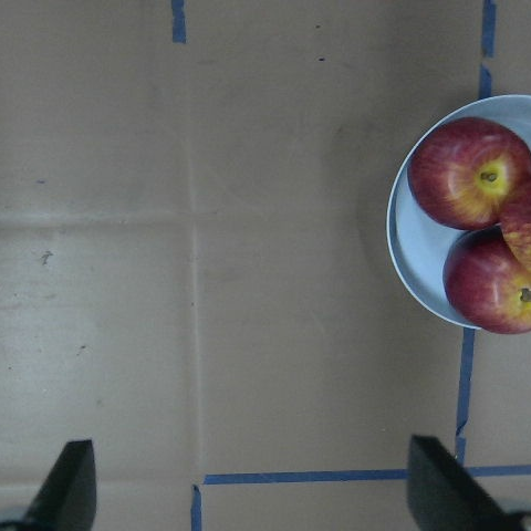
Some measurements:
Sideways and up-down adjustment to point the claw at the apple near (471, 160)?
0.158 metres right, 0.109 metres up.

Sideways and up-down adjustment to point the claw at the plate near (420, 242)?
0.154 metres right, 0.051 metres up.

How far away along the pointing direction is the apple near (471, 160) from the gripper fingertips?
Approx. 0.190 metres.

